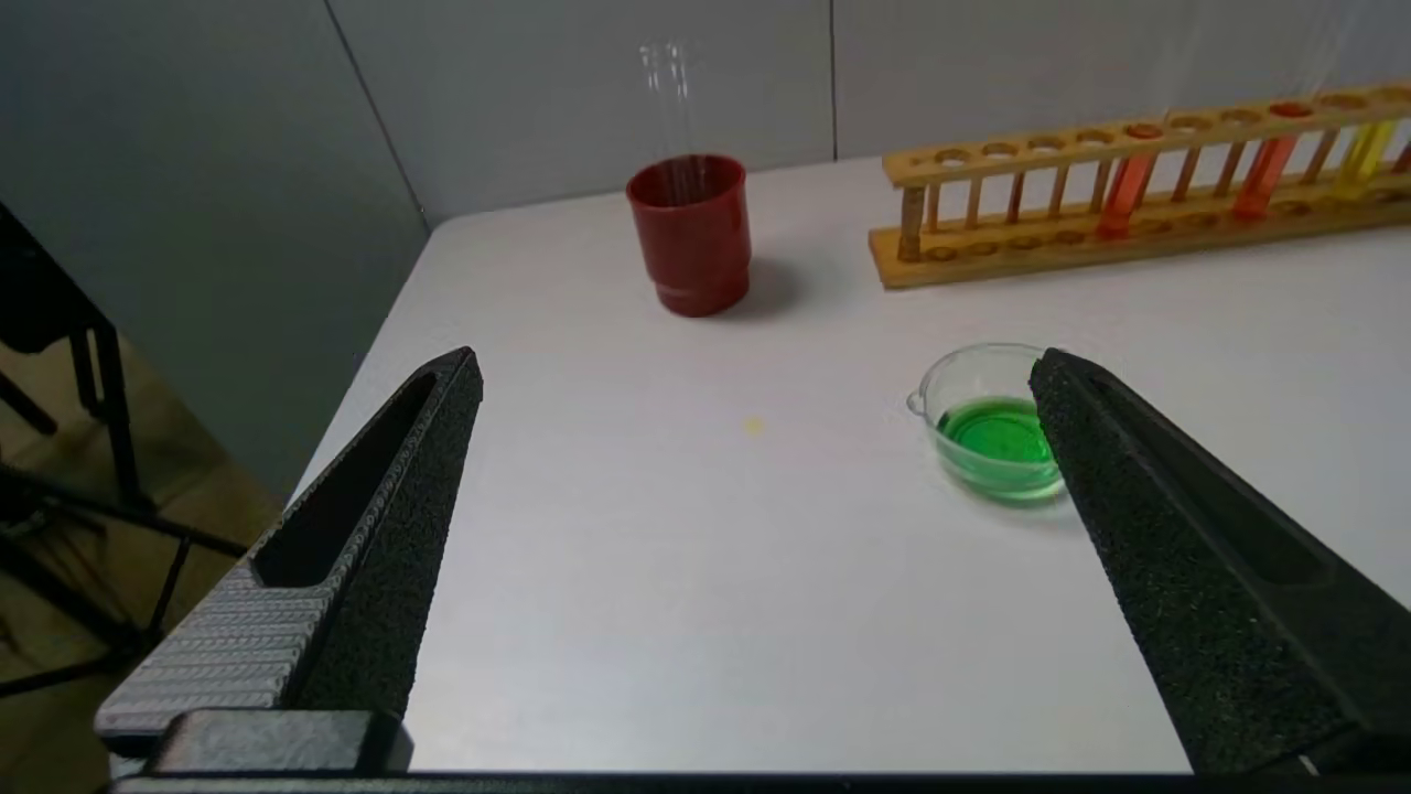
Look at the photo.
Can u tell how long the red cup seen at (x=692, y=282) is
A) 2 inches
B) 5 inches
B

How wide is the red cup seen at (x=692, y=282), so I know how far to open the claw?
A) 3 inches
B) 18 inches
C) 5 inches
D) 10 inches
A

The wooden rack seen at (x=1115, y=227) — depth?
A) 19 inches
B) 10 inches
A

